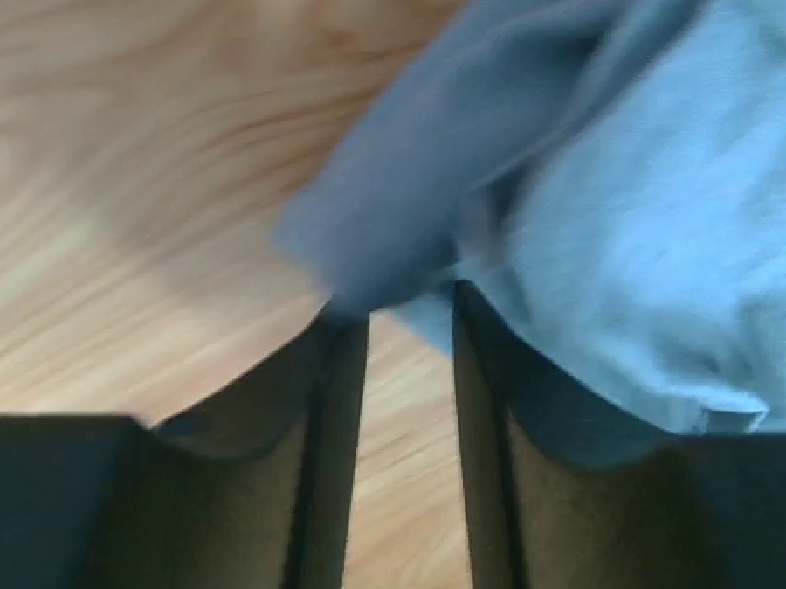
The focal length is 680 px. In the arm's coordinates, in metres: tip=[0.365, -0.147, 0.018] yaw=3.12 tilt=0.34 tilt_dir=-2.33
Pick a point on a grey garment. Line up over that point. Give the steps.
Grey garment: pixel (675, 142)
Going straight down, the gripper lands at: (408, 294)
Offset right in the image ≈ 0.050 m
Offset up in the image ≈ 0.038 m
Image right, in the arm's axes = (cos(yaw), sin(yaw)) = (cos(3.12), sin(3.12)) = (-1.000, 0.022)
Image up, in the arm's axes = (-sin(yaw), cos(yaw)) = (-0.022, -1.000)
Move = offset right × image right + offset up × image up = 0.050 × (-1.000, 0.022) + 0.038 × (-0.022, -1.000) = (-0.051, -0.037) m
Goal = tip + move = (0.365, -0.147) + (-0.051, -0.037) = (0.314, -0.184) m
Length of the move = √((-0.051)² + (-0.037)²) = 0.063 m
Lined up before the move (within 0.02 m)? 0.063 ≥ 0.02, so no
